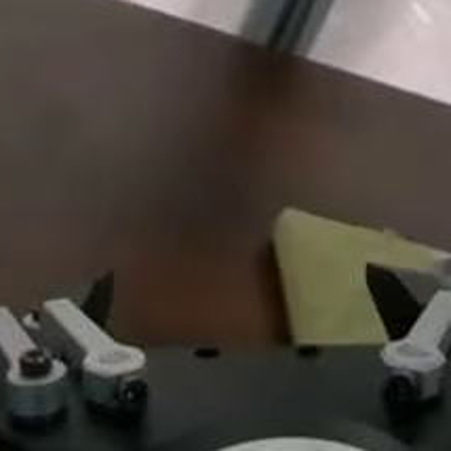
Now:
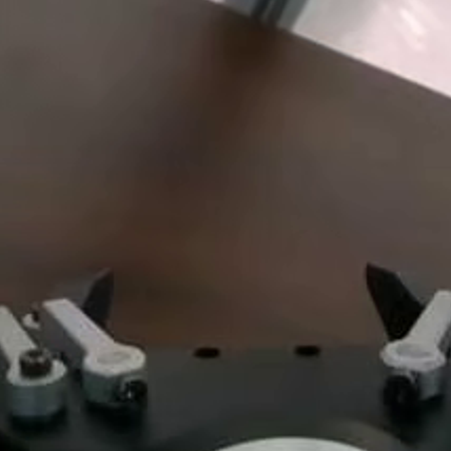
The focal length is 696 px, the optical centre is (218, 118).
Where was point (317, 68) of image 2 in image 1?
[342, 99]
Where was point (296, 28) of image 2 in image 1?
[315, 51]
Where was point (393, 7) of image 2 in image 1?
[409, 22]
